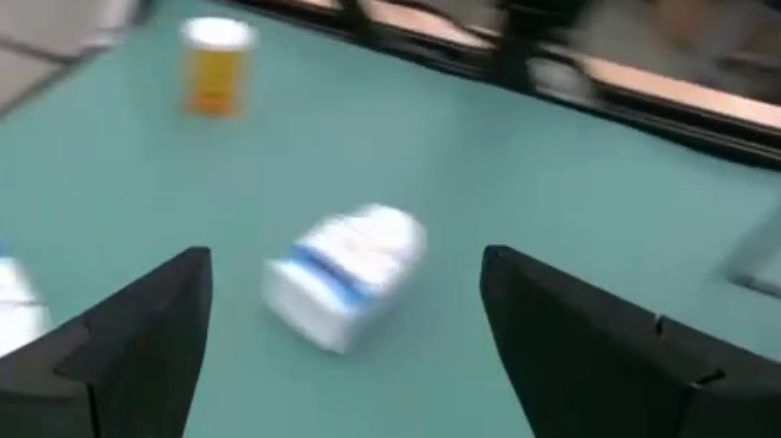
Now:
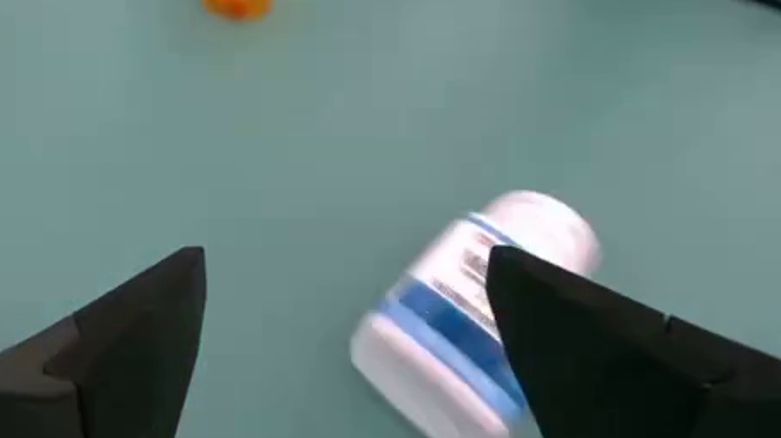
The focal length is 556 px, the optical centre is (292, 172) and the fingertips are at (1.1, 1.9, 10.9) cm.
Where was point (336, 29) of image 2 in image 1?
[281, 124]
